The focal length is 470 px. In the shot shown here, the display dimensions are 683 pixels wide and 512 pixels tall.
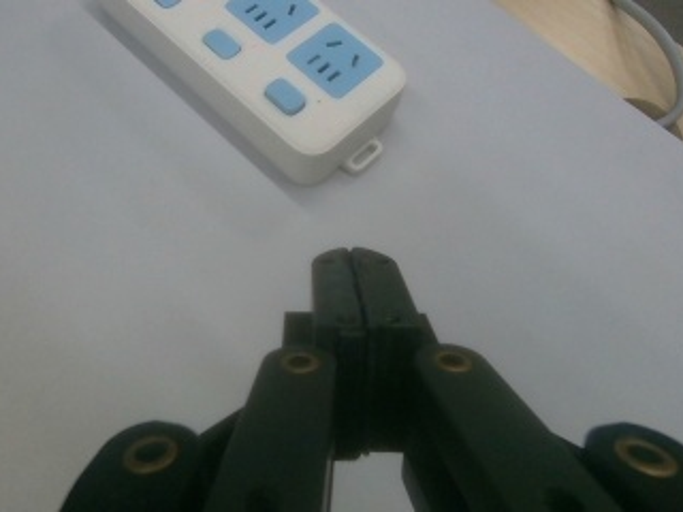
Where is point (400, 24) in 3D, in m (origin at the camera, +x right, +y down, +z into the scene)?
(0.034, -0.134, 0.271)

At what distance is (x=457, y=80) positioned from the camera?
0.262 m

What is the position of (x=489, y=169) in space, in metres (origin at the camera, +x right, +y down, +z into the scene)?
(0.076, -0.045, 0.244)

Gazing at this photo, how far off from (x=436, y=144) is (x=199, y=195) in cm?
12.3

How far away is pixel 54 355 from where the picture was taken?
181mm

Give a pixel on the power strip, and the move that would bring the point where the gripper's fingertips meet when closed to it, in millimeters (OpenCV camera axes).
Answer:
[269,80], offset (-33, -86, 95)

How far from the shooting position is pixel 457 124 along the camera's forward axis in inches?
9.89

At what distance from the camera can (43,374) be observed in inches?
6.99

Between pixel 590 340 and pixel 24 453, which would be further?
pixel 590 340

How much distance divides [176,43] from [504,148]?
17.2 centimetres

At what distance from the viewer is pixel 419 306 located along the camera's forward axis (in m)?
0.213

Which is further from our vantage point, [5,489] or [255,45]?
[255,45]

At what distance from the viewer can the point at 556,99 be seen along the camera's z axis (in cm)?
26.8

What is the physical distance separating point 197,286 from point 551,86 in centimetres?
22.4

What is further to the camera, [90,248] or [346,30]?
[346,30]

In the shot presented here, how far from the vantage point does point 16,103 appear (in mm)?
217

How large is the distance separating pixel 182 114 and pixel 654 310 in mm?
248

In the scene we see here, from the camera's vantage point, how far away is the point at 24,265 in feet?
0.626
